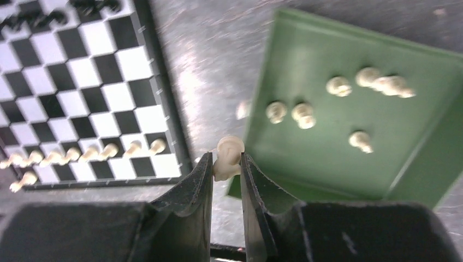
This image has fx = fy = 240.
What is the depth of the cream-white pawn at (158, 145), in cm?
28.0
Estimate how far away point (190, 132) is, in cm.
29.4
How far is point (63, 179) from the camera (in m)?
0.34
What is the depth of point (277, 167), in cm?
29.3
